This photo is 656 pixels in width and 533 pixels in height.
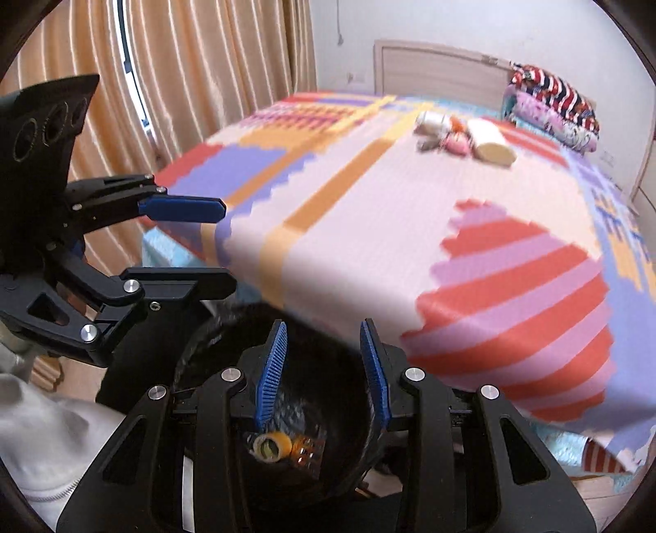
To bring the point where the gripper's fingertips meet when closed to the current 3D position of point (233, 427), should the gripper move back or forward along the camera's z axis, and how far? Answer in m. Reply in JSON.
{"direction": "back", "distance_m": 0.069}

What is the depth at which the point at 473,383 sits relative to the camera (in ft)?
0.467

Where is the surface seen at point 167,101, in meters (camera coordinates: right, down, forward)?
(-0.869, -0.907, 0.934)

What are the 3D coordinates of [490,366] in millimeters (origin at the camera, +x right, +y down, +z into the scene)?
(104, 63, 128)

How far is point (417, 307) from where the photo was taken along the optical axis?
14.9 cm

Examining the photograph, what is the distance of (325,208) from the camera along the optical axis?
215 mm

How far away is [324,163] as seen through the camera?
0.269 meters

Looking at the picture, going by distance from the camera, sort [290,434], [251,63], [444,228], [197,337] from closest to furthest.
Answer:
[444,228] → [197,337] → [290,434] → [251,63]

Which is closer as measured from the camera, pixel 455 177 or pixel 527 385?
pixel 527 385

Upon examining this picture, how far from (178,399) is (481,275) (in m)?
0.187

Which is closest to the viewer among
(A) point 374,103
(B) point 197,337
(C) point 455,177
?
(C) point 455,177

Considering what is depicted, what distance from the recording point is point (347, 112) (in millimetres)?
392

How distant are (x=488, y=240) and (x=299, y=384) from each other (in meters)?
0.334

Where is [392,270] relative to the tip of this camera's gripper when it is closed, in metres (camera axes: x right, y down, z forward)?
(0.042, -0.035, 0.037)

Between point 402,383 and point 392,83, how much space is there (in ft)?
7.274

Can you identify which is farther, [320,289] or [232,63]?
[232,63]

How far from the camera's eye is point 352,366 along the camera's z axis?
244 mm

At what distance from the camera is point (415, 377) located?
0.246 ft

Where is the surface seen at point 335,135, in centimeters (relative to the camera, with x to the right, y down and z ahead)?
(1.1, -18.9, 32.3)

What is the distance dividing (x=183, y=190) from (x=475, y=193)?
34.4 cm

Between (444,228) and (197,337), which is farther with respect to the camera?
(197,337)

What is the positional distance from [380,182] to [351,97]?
378 millimetres

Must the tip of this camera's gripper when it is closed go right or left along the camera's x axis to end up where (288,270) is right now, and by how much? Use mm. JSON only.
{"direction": "left", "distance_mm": 30}

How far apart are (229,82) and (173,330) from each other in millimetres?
1558

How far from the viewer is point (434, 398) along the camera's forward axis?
2.53 inches

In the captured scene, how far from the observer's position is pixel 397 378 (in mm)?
78

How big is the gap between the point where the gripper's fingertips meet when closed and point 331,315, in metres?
0.056
